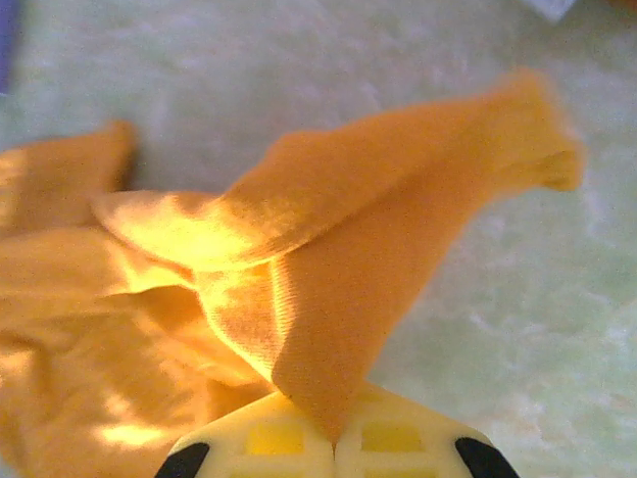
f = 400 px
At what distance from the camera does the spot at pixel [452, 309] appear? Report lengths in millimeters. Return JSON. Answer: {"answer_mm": 258}
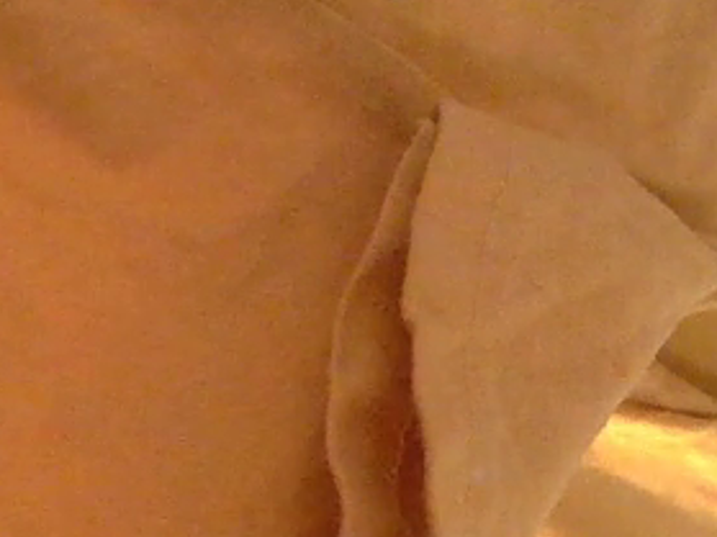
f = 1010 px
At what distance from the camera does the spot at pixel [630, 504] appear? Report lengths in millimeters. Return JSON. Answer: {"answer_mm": 269}
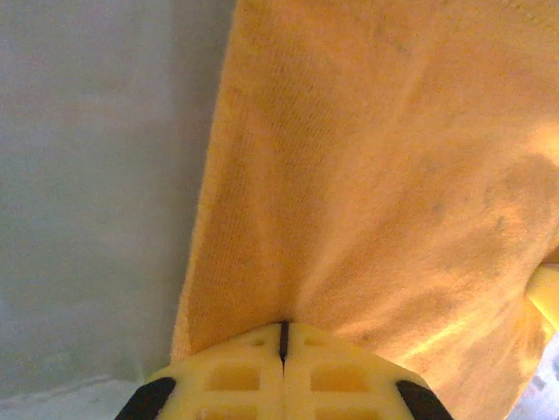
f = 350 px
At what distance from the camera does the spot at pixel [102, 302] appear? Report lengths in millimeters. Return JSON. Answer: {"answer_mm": 64}
